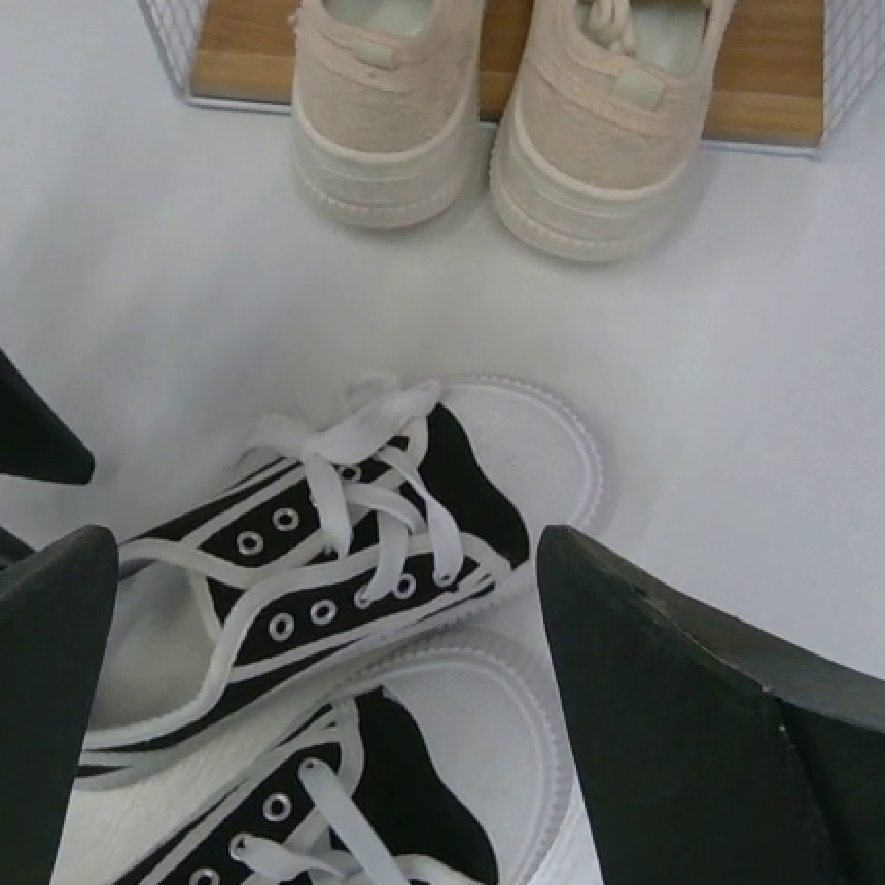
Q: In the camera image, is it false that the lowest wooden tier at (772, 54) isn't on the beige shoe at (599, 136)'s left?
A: no
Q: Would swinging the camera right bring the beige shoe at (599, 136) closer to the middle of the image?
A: yes
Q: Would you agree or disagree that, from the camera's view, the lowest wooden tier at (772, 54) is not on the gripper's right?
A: disagree
